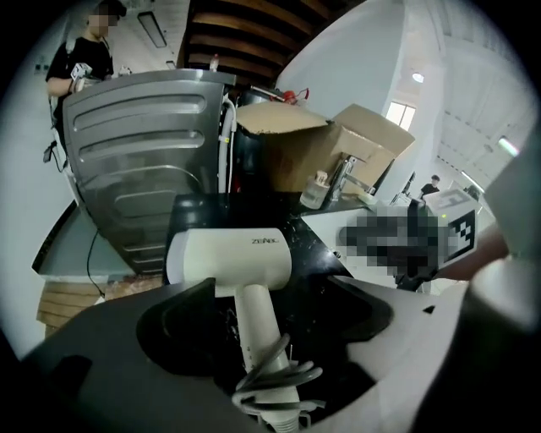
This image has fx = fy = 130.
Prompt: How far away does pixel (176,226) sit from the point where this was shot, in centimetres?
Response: 19.9 centimetres from the camera.

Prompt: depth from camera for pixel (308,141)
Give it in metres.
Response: Close to 0.414 metres.

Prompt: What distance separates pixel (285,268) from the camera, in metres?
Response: It's roughly 0.117 metres from the lens.

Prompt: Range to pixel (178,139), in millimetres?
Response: That's 272 millimetres.

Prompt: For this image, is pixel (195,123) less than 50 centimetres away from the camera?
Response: yes

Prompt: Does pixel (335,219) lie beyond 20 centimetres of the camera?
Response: yes

